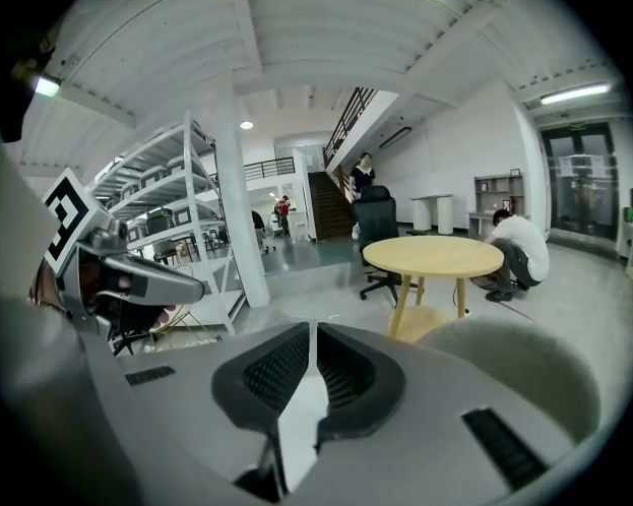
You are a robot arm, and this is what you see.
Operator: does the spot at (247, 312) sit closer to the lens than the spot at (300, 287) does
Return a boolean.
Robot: True
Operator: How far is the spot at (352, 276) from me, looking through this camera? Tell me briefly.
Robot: 1.90 metres or so.
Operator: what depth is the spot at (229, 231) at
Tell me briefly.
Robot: Its depth is about 1.44 metres.
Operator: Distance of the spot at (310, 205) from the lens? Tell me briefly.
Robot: Roughly 3.40 metres from the viewpoint.
